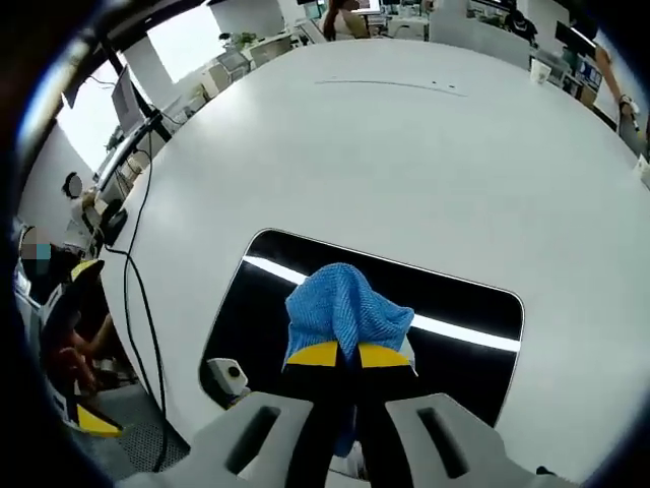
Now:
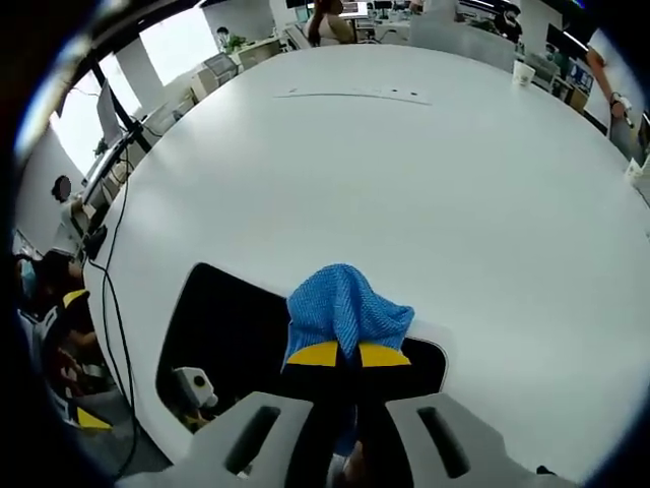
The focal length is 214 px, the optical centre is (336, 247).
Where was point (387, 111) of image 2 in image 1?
[420, 99]
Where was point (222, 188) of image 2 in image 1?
[270, 162]
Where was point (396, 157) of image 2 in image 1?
[438, 137]
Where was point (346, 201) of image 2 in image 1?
[405, 172]
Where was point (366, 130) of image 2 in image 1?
[406, 114]
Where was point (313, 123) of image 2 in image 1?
[353, 107]
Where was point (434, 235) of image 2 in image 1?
[483, 201]
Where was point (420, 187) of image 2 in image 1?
[464, 163]
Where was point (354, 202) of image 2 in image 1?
[412, 173]
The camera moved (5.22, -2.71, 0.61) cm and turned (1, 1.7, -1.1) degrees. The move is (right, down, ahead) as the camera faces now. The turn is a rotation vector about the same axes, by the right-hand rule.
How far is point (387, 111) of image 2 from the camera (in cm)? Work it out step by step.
In image 1: (420, 99)
Lens distortion: too large to triangulate
Depth: about 25.4 cm
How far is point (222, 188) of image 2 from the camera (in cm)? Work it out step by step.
In image 1: (270, 162)
Lens distortion: too large to triangulate
Depth: about 22.2 cm
